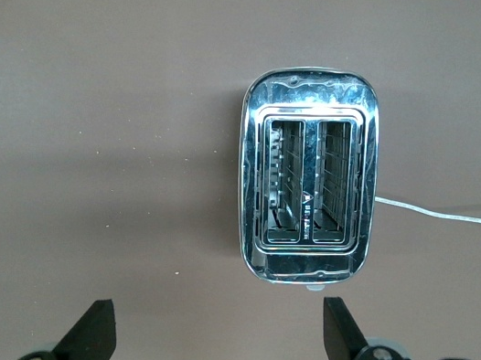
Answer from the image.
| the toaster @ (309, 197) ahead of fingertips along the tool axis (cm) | 23.9 |
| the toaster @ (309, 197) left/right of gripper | right |
